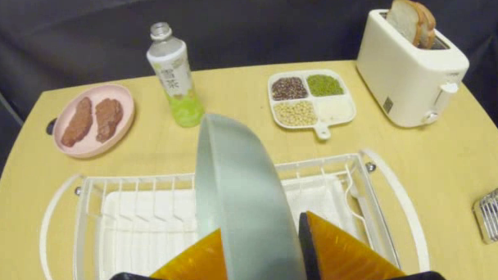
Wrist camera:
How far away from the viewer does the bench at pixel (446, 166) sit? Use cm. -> Close to 40.5 cm.
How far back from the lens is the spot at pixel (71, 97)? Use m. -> The camera is 0.581 m from the spot at pixel (71, 97).
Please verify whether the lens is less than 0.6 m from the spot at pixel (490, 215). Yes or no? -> Yes
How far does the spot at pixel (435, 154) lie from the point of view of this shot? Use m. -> Somewhere near 0.427 m.
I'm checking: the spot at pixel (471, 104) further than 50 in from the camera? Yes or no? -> No
